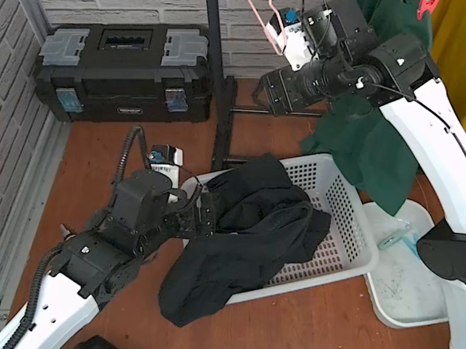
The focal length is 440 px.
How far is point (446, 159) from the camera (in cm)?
49.6
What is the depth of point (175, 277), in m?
0.76
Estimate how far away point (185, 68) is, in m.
1.00
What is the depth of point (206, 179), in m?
0.91
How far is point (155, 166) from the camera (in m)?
0.66
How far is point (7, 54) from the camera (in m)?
0.99
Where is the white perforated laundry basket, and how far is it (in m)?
(346, 246), 0.903 m
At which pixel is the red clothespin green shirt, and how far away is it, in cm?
(429, 5), 57.2 cm
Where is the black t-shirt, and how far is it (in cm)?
(256, 209), 88.5 cm
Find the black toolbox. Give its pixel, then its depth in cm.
(127, 73), 100.7 cm
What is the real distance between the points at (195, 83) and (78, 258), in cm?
55.5
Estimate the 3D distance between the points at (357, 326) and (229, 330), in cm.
24.1
